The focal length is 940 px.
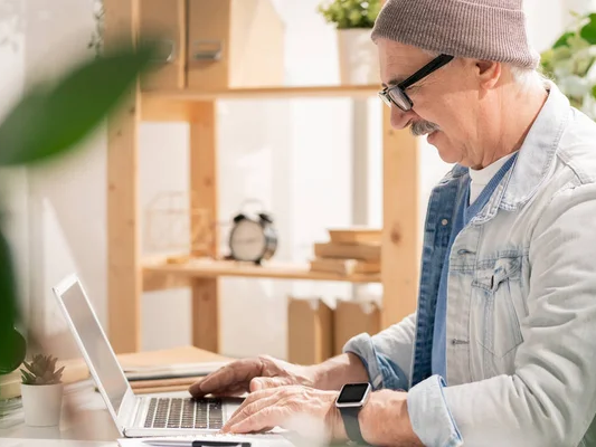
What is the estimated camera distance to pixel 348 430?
116 cm

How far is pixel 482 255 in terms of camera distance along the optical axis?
4.27 feet

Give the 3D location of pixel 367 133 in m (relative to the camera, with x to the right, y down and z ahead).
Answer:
(0.28, -0.37, 3.86)

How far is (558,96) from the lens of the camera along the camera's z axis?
1.35 m

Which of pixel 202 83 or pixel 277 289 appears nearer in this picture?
pixel 202 83

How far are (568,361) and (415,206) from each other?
67.0 inches

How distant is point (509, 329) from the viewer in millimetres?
1258

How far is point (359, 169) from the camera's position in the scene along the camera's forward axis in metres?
3.87

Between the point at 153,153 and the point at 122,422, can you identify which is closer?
the point at 122,422

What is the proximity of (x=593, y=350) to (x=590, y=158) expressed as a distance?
0.91 feet

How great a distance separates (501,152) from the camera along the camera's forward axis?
1391 mm

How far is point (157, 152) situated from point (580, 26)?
1.64m

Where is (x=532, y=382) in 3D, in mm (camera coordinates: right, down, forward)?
(274, 186, 1095)

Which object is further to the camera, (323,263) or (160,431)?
(323,263)

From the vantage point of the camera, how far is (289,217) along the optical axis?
3932mm

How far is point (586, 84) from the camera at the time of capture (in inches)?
107

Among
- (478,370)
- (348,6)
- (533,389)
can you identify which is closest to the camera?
(533,389)

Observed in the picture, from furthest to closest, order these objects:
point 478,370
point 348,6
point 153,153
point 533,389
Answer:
point 153,153
point 348,6
point 478,370
point 533,389

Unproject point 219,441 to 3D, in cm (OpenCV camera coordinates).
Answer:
(-10, 27, 115)

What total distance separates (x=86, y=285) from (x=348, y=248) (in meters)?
2.76

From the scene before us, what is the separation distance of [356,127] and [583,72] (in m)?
1.22

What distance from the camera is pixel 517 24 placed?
1308mm

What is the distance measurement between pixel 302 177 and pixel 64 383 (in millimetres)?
3568
